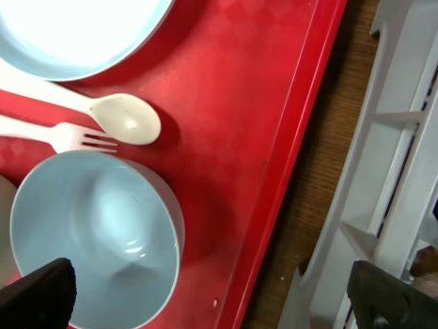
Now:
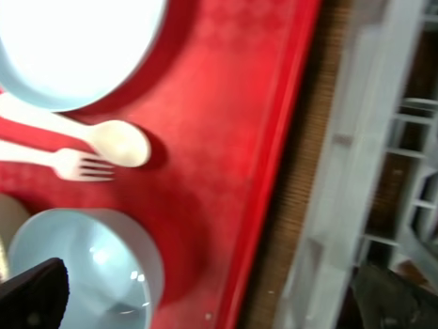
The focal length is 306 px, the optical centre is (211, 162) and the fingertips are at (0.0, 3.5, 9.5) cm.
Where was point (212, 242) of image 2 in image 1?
[225, 225]
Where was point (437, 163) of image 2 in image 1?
out of view
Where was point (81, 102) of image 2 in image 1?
[83, 72]
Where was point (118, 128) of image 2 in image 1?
[125, 102]
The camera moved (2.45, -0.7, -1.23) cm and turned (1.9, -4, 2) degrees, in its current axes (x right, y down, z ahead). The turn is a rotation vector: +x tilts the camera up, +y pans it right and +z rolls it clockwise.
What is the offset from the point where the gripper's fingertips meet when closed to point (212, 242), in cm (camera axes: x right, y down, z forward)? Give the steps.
Same point in image 1: (225, 225)
Lens distortion: small
Without the rotation = (225, 225) rotated by (-1.9, 4, -2) degrees = (249, 235)
Parallax in x = 249 − 212 = 37 px
Pixels from centre = 249 − 211 = 38 px
Depth = (focal length × move right − pixels from centre × move ahead) / parallax = (306 × 2.45 − 38 × (-1.23)) / 37 = (749.7 − (-46.74)) / 37 = 796.44 / 37 = 21.5 cm
Right of the camera = (x − centre x) × depth / focal length = (212 − 211) × 21.5 / 306 = 0.1 cm
Down from the camera = (y − centre y) × depth / focal length = (242 − 162) × 21.5 / 306 = 5.6 cm
Offset = (right, down, depth) − fingertips = (0.1, 5.6, 21.5) − (0.0, 3.5, 9.5) = (0.1, 2.1, 12.0) cm
Is that point where the fingertips would close? no
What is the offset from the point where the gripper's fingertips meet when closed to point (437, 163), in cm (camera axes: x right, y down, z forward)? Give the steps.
Same point in image 1: out of view, so can't triangulate
Depth ≈ 16.1 cm
Right of the camera ≈ 12.1 cm
Down from the camera ≈ 0.0 cm
Offset = (right, down, depth) − fingertips = (12.1, 0.0, 16.1) − (0.0, 3.5, 9.5) = (12.1, -3.5, 6.6) cm
Is that point where the fingertips would close? no
